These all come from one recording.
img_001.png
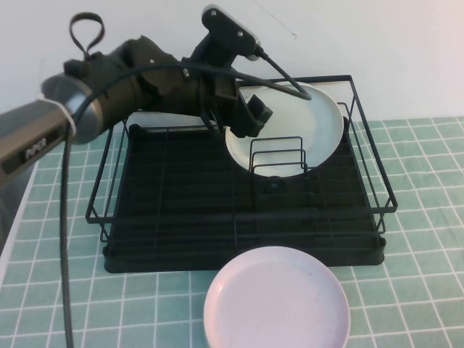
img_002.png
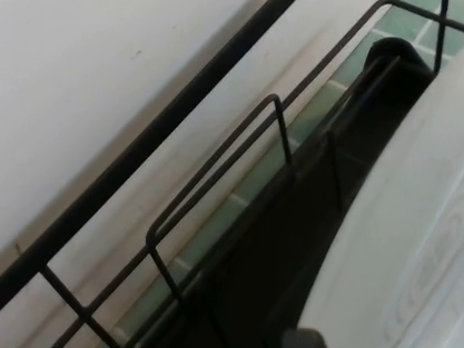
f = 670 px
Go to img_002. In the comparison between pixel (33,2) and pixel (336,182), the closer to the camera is pixel (33,2).
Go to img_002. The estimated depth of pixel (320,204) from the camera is 30 centimeters.
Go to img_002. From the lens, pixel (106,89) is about 22 centimeters away.
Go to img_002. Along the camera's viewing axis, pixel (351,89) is 30 centimeters out.
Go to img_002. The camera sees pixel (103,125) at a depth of 23 centimeters.
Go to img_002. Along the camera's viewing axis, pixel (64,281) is 25 centimeters out.
